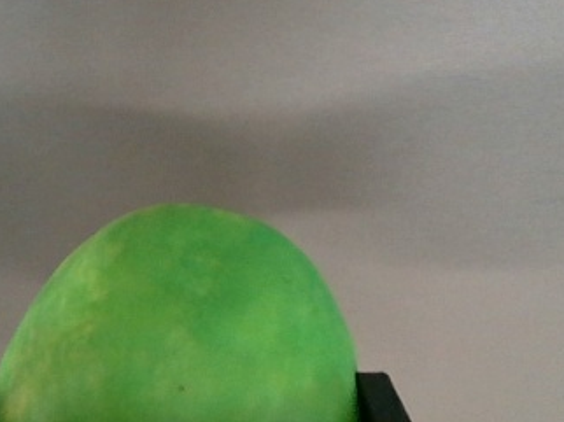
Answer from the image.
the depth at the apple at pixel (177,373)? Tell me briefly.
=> 12.1 cm.
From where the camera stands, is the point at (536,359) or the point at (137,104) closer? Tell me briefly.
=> The point at (137,104), it seems.
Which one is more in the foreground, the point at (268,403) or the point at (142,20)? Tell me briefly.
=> Looks like the point at (268,403).
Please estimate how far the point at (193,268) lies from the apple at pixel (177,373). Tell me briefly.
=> Estimated: 2.3 cm.
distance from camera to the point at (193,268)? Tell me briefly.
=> I'd say 13.7 cm.
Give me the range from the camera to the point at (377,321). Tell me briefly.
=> It's roughly 27.9 cm from the lens.
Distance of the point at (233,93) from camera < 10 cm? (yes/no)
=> no
